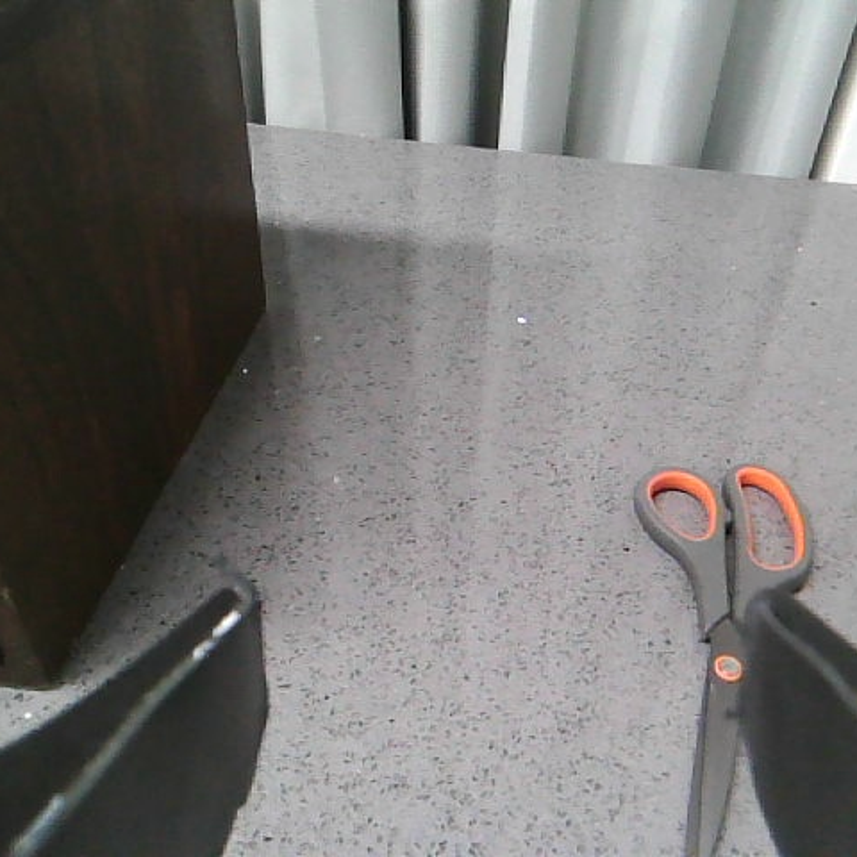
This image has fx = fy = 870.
the scissors at pixel (x=729, y=579) sideways distance from gripper ... Right 92 mm.
axial distance tip to the scissors at pixel (x=729, y=579) ... 218 mm.
